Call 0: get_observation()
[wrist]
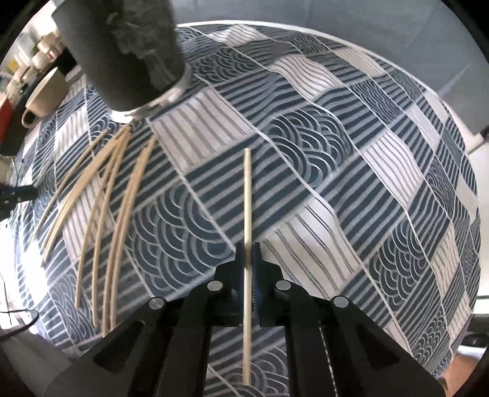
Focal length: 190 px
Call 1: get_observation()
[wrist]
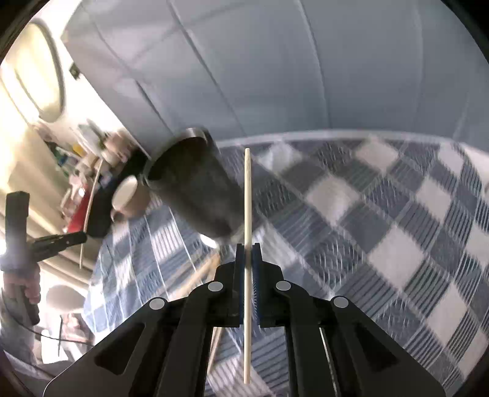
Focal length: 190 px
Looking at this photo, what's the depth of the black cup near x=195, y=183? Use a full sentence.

The distance from the camera to the black cup near x=195, y=183 is 0.209 metres.

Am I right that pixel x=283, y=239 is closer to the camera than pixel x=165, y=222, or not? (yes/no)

yes

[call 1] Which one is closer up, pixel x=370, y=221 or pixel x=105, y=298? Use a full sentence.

Between pixel x=370, y=221 and pixel x=105, y=298, the one that comes first in depth is pixel x=370, y=221.

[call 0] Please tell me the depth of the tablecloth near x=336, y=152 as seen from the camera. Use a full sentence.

The depth at the tablecloth near x=336, y=152 is 0.150 metres.

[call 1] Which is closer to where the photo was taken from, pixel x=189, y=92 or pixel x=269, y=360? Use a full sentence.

The nearer to the camera, of pixel x=189, y=92 and pixel x=269, y=360, is pixel x=269, y=360.

